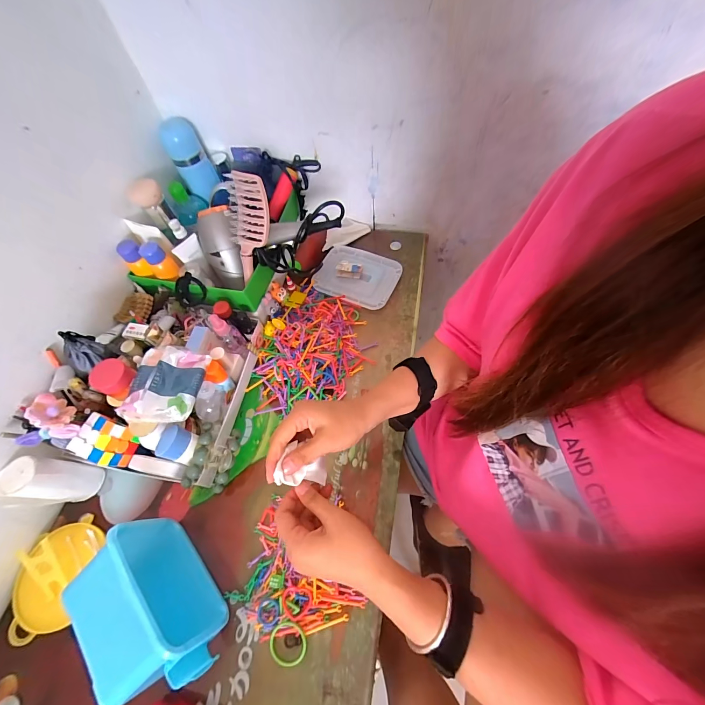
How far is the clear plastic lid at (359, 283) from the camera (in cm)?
69.9
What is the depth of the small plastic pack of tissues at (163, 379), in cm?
46.9
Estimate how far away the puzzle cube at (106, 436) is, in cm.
47.6
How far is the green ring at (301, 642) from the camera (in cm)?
42.8
